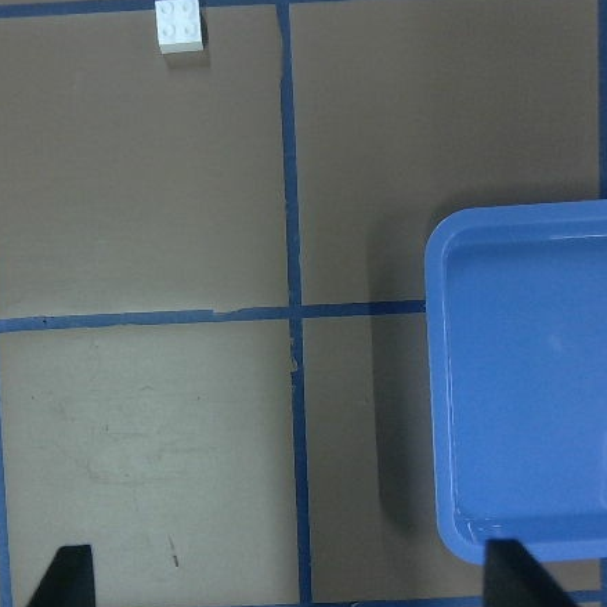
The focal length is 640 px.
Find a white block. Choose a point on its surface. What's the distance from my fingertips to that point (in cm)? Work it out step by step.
Where the fingertips would meet: pixel (284, 555), depth ≈ 16.0 cm
White block: pixel (180, 33), depth ≈ 47.8 cm
Forward = object depth - fingertip depth = 47.8 - 16.0 = 31.8 cm
Right of the fingertips ≈ -5.4 cm
Down from the fingertips ≈ -27.5 cm
Total distance = √(forward² + right² + down²) = √(31.8² + (-5.4)² + (-27.5)²) = 42.4 cm
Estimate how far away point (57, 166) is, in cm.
50.0
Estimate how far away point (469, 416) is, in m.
0.500
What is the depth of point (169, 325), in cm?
50.6
